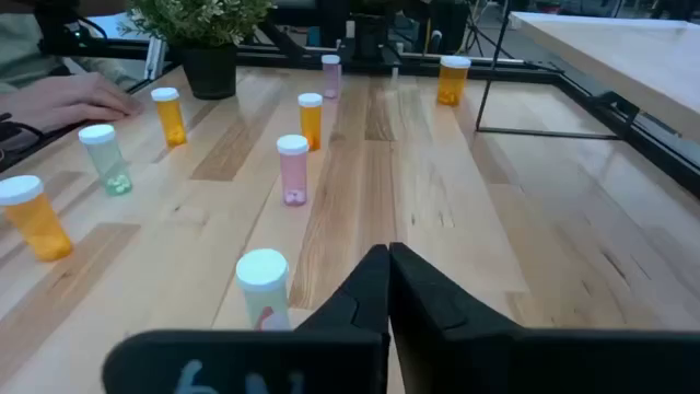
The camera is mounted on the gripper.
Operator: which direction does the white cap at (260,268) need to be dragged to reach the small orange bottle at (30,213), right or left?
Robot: left
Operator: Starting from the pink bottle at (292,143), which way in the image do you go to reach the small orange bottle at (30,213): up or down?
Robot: down
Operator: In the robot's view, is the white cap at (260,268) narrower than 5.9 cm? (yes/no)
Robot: yes
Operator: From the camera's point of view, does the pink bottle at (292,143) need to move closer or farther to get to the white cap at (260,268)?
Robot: closer
